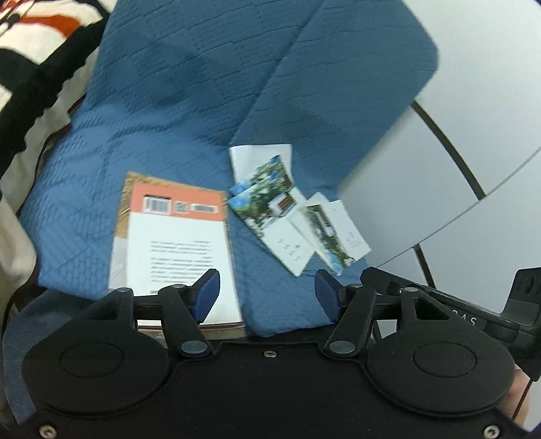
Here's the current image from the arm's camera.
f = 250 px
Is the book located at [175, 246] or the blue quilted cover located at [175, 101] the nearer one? the book
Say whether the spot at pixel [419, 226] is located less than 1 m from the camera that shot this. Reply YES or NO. YES
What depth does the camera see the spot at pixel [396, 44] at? about 0.42 m
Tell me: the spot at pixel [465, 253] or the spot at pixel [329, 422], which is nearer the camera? the spot at pixel [329, 422]
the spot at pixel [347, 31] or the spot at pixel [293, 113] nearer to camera the spot at pixel [347, 31]
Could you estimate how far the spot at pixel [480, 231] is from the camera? about 0.45 m
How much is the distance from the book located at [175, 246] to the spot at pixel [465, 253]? about 0.63 m
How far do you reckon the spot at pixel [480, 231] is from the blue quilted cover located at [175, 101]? about 0.76 m
